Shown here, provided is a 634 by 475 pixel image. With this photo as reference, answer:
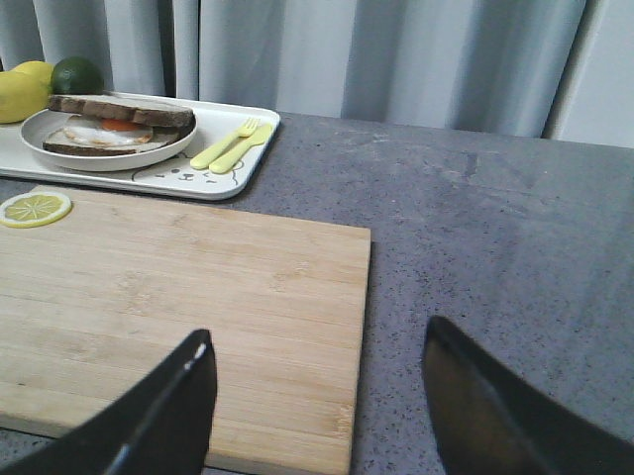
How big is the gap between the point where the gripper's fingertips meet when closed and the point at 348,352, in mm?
208

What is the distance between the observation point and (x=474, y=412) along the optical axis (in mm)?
83

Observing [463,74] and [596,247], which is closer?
[596,247]

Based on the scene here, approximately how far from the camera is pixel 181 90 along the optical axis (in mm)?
768

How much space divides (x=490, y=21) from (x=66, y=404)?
2.179ft

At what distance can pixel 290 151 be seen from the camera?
2.036 feet

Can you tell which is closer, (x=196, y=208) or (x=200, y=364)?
(x=200, y=364)

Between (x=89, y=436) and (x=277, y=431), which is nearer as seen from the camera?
(x=89, y=436)

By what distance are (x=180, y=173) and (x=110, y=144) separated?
3.41 inches

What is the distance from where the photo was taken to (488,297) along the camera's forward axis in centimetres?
40.0

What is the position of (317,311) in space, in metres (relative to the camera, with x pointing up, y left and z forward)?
(-0.061, -0.003, 0.348)

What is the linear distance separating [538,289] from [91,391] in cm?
34.5

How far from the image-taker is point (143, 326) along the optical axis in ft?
1.07

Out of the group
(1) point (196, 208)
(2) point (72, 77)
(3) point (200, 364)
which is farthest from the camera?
(2) point (72, 77)

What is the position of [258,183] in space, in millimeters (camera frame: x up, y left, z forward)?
(47, 62, 541)

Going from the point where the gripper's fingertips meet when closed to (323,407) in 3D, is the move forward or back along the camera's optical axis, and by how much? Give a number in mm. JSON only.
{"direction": "forward", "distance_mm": 165}

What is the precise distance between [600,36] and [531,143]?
156mm

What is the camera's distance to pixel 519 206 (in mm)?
538

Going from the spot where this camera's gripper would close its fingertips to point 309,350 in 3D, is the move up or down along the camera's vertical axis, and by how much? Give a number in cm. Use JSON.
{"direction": "down", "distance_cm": 4.9}

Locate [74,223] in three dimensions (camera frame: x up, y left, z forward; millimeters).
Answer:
(3, 206, 424)

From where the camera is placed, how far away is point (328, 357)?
0.31 m

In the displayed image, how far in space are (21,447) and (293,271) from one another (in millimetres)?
204

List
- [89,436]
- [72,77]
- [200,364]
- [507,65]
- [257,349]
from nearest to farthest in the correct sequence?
[89,436] → [200,364] → [257,349] → [72,77] → [507,65]

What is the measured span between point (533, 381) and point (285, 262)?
0.20 metres

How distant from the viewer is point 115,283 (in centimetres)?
36.1

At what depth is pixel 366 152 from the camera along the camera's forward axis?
0.64m

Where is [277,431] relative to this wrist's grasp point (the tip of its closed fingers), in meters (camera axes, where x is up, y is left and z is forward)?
(-0.080, 0.023, 0.151)
